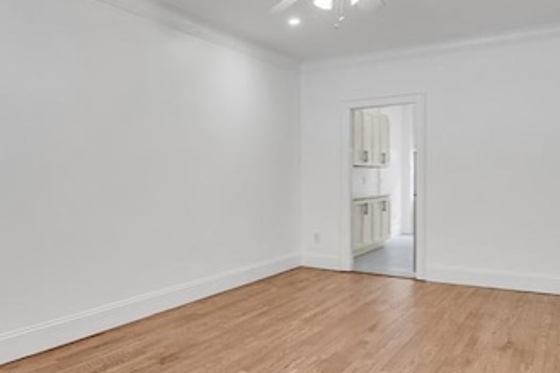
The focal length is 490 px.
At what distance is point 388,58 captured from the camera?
19.7 feet

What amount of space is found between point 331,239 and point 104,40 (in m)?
3.86

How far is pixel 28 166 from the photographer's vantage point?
293cm

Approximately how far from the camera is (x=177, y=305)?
4314 mm

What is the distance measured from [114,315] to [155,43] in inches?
89.6

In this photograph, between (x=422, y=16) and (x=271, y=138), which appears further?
(x=271, y=138)

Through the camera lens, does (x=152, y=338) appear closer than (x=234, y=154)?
Yes

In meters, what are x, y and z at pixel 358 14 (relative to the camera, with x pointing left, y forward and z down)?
(-0.68, 4.67, -1.58)

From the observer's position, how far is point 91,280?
340 centimetres

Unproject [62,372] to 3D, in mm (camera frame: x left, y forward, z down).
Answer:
(1315, 2757, 1123)

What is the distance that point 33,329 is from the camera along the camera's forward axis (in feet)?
9.73

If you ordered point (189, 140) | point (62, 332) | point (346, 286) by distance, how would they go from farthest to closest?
point (346, 286) → point (189, 140) → point (62, 332)

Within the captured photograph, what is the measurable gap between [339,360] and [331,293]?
1.79 metres

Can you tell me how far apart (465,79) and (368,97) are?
1.02 metres

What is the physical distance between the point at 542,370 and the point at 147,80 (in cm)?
336

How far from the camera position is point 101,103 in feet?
11.4

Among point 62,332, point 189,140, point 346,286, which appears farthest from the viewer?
point 346,286

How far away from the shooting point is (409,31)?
5272mm

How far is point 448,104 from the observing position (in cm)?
577

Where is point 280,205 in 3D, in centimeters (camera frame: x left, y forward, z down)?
(4, 599, 22)

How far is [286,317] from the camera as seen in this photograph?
13.6 feet

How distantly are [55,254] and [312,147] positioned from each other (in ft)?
12.9
